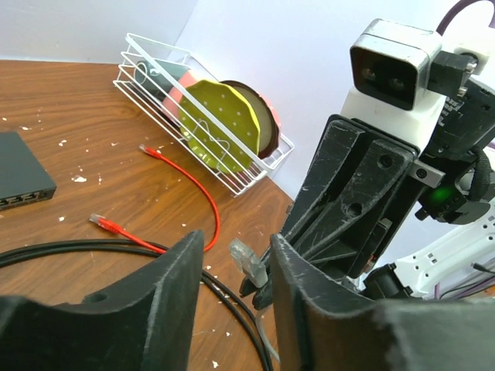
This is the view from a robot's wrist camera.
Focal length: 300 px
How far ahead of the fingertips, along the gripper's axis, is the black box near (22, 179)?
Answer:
Approx. 16.6 centimeters.
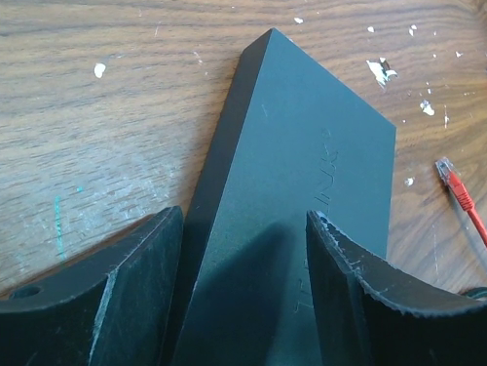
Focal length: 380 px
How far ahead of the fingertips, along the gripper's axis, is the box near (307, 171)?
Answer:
Approx. 2.6 centimeters.
